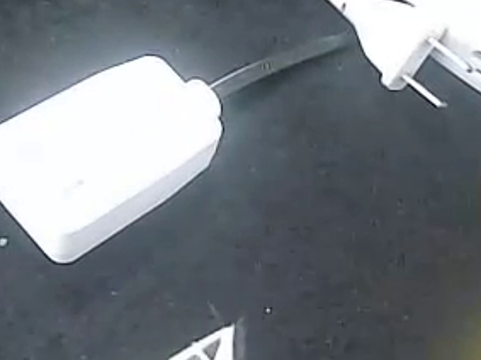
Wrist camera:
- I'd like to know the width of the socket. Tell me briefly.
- Somewhere near 3.3 centimetres.
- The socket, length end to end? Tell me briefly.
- 5.5 centimetres or so.
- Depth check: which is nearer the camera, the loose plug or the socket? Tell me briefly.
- The socket sits closer.
